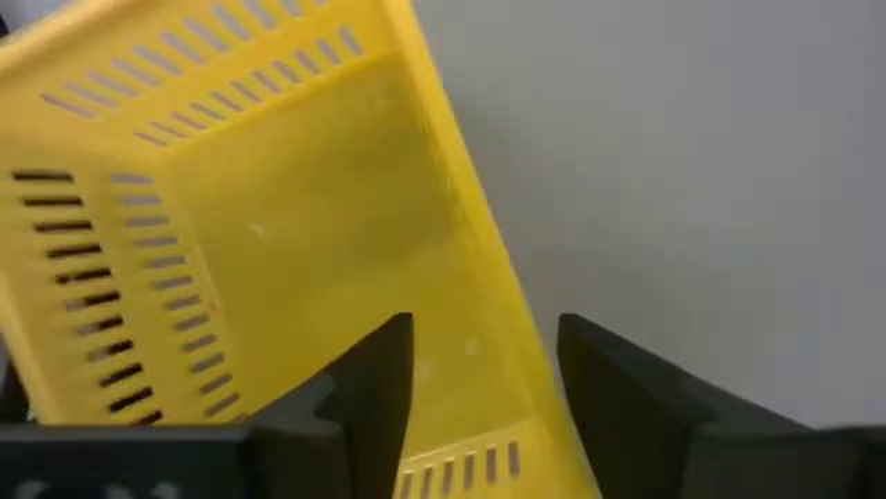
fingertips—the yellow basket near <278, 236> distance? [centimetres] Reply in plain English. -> approx 8.5 cm
